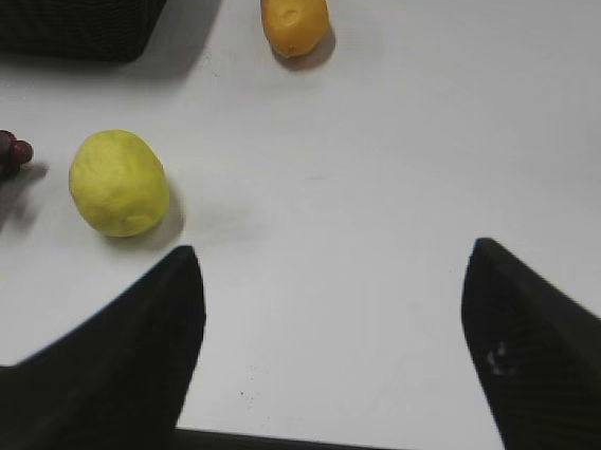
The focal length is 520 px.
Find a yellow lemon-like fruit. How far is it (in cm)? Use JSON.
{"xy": [120, 182], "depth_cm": 33.3}
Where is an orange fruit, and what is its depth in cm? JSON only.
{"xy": [294, 8], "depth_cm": 45.7}
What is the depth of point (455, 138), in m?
0.436
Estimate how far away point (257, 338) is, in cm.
33.4
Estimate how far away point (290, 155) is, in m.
0.422
